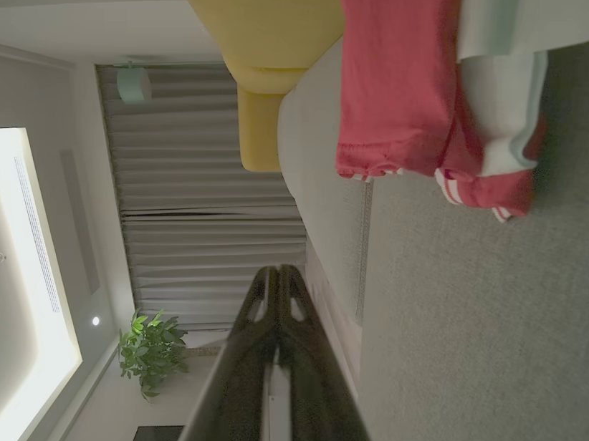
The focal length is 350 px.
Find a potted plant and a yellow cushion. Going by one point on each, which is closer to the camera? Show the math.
Potted plant: at (151, 344), depth ≈ 353.3 cm
Yellow cushion: at (260, 104), depth ≈ 262.4 cm
Comparison: 262.4 < 353.3
Closer: yellow cushion
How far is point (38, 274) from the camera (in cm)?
273.1
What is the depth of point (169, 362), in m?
3.519
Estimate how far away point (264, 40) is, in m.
0.916
